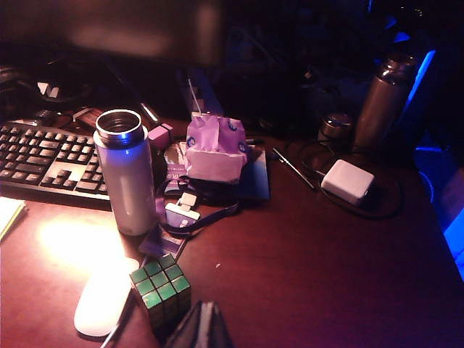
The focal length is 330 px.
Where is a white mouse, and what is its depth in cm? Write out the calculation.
Pixel: (104, 297)
Endpoints: (85, 287), (125, 303)
Apparent span = √((125 - 85)² + (303 - 287)²) = 43 px
True span ≈ 5.9 cm
Distance from the camera = focal length × true span / apparent span = 330 × 5.9 / 43 = 45.3 cm
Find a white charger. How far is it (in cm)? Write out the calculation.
Pixel: (345, 180)
Endpoints: (328, 172), (367, 191)
Apparent span = √((367 - 328)² + (191 - 172)²) = 43 px
True span ≈ 7.8 cm
Distance from the camera = focal length × true span / apparent span = 330 × 7.8 / 43 = 59.9 cm
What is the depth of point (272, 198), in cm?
61.8
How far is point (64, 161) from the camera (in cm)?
59.5
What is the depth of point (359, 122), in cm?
69.7
